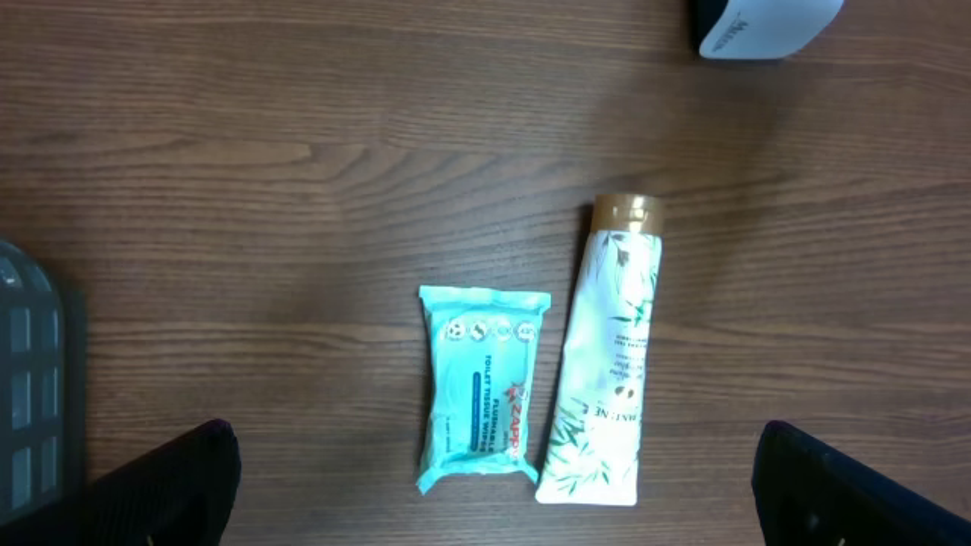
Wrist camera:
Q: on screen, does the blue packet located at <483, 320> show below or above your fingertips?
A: Above
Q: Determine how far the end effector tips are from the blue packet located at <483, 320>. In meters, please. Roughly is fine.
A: 0.22 meters
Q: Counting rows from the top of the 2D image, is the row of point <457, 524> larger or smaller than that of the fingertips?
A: Larger
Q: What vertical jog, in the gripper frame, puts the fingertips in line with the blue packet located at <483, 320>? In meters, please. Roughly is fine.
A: Down: 0.10 meters
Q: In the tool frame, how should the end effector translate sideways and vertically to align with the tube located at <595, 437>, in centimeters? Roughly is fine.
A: Right: 7 centimeters and down: 16 centimeters
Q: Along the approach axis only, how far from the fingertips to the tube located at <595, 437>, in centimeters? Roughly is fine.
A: 17 centimeters
